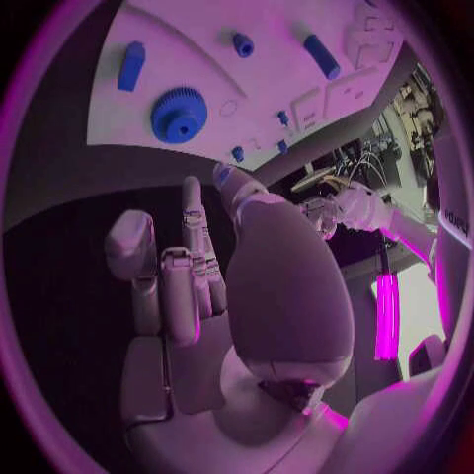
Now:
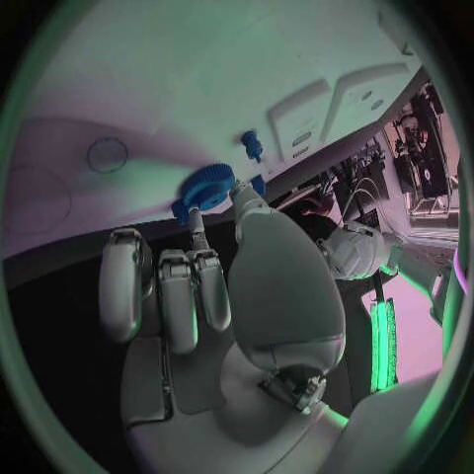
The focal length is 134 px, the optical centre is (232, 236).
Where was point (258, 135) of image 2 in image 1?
[286, 112]
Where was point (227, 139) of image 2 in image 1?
[272, 113]
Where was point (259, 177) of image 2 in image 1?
[283, 141]
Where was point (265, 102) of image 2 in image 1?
[290, 98]
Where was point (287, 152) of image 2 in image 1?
[301, 125]
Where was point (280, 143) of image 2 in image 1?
[297, 118]
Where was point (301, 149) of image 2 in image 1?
[309, 123]
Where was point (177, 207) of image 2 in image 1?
[237, 149]
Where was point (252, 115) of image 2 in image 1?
[284, 103]
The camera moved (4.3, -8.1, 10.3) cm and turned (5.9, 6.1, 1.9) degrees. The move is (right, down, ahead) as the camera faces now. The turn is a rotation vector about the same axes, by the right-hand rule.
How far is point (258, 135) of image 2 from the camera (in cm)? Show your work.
Same point in image 1: (286, 112)
Lens distortion: too large to triangulate
Depth by eye ≈ 10.4 cm
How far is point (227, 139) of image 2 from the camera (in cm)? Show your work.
Same point in image 1: (272, 113)
Lens distortion: too large to triangulate
Depth by eye ≈ 9.3 cm
